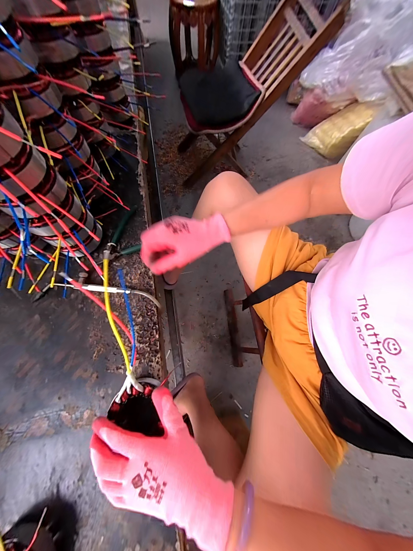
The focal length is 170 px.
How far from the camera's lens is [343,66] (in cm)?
88.7

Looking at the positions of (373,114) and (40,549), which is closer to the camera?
(40,549)

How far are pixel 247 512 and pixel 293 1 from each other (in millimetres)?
1380

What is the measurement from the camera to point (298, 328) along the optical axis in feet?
1.100

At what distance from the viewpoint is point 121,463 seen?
0.201 meters

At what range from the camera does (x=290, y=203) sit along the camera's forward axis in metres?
0.305

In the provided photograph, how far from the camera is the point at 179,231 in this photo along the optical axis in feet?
0.912

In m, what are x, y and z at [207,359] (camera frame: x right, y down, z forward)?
(0.004, 0.390, 0.807)

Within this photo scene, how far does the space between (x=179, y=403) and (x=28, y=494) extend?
0.377 metres

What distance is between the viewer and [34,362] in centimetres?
29.3

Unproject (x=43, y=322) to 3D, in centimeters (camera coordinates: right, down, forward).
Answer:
(-29.5, 8.4, 31.4)

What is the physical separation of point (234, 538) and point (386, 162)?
413 mm

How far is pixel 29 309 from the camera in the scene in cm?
32.0

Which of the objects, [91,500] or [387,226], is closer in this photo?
[387,226]

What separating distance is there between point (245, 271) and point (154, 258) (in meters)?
0.275

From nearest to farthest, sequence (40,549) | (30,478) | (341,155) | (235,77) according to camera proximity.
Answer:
(40,549) → (30,478) → (235,77) → (341,155)

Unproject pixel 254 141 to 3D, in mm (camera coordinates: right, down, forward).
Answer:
(323, -906, 1179)

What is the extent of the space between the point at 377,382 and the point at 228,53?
179.5 cm

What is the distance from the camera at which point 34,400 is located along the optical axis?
275 mm

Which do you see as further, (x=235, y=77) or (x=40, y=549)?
(x=235, y=77)

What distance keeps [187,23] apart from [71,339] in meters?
1.834

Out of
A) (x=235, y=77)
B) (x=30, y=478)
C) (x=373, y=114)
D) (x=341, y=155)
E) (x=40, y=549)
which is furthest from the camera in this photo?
(x=341, y=155)

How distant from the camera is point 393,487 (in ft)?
2.290
